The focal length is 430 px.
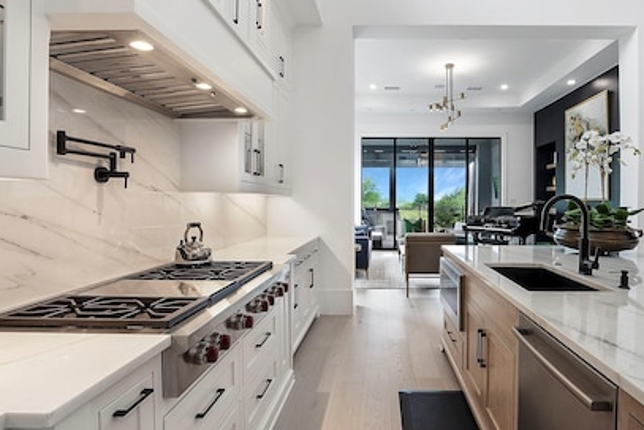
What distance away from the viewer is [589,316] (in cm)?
119

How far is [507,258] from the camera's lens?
8.06ft

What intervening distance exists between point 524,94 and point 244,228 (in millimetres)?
6662

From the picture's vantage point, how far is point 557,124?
7639mm

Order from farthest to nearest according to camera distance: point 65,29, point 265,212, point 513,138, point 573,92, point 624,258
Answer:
point 513,138 → point 573,92 → point 265,212 → point 624,258 → point 65,29

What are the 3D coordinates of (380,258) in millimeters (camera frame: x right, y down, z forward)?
(1304, 931, 9153)

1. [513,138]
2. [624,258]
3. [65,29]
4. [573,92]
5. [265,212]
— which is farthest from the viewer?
[513,138]

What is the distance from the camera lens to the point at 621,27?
166 inches

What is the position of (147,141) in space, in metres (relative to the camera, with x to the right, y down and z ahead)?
(-0.85, -0.37, 2.27)

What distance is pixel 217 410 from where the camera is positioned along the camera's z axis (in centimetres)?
159

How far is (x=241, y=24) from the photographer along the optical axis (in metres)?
2.07

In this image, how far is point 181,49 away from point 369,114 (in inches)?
321

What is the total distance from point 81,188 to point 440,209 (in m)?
8.93

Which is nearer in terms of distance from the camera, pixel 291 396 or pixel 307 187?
pixel 291 396

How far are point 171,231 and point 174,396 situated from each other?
1.39m

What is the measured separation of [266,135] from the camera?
3408 mm

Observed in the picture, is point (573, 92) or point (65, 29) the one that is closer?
point (65, 29)

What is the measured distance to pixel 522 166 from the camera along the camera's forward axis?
899cm

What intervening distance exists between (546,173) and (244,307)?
333 inches

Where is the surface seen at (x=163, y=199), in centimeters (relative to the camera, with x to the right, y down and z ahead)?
(-83, -8, 242)

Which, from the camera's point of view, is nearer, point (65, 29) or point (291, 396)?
point (65, 29)

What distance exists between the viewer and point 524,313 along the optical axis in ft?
4.63

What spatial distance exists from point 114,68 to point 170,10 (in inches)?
18.4
